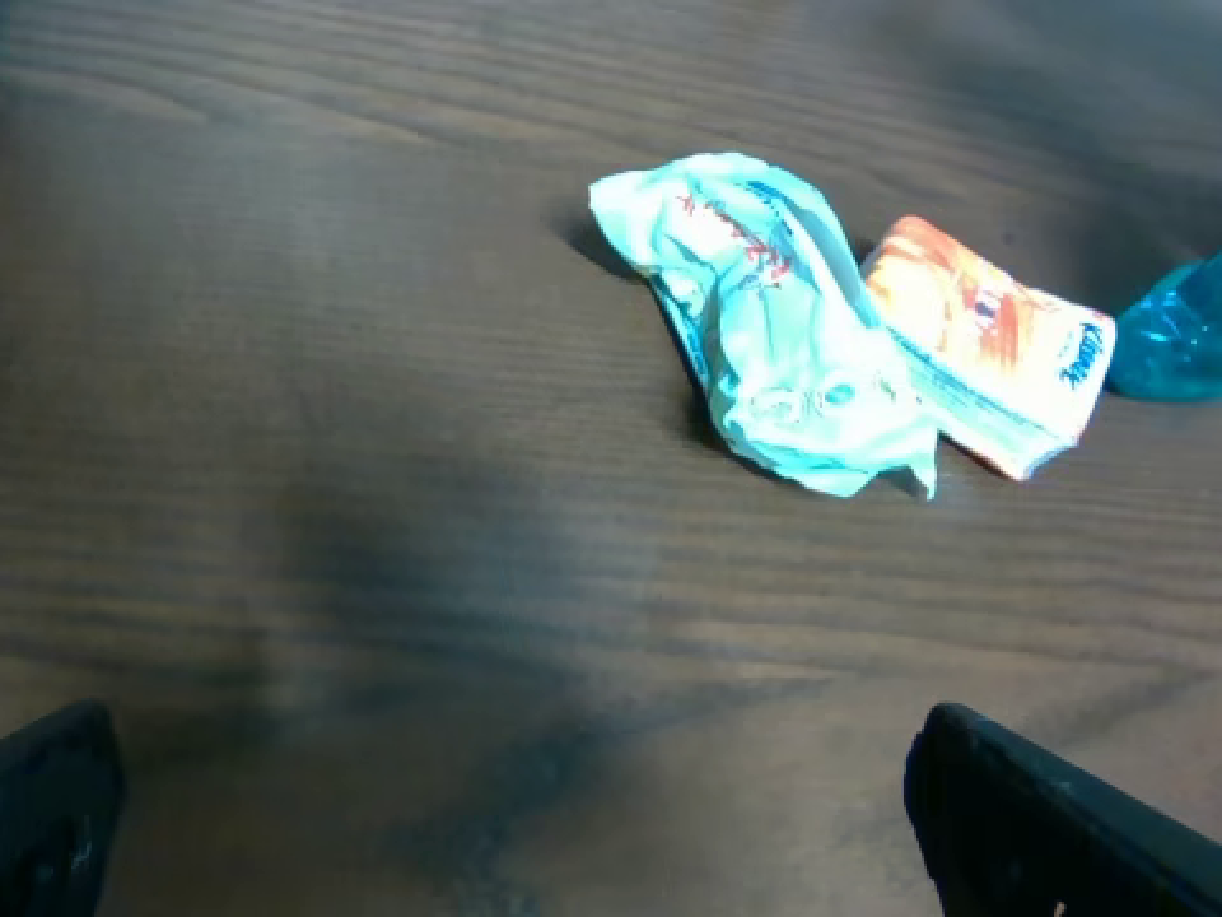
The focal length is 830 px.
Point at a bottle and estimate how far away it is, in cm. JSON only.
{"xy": [1215, 329], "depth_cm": 24.2}
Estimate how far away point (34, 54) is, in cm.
25.7
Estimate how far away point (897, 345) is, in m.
0.229
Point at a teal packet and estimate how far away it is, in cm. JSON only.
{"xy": [716, 220], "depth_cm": 22.6}
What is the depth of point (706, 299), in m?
0.228
